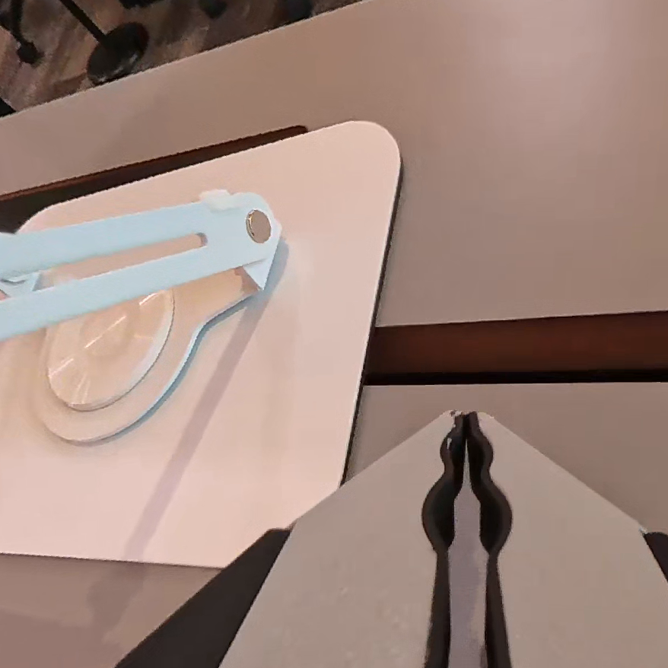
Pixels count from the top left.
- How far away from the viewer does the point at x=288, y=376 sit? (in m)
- around 0.210 m
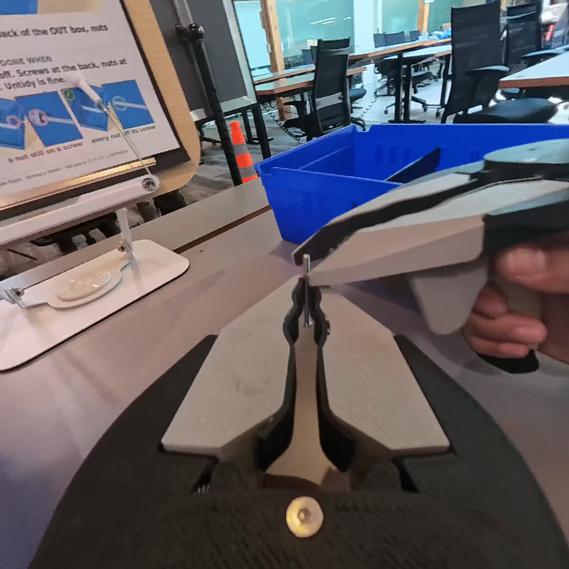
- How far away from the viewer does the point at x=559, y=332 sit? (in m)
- around 0.158 m
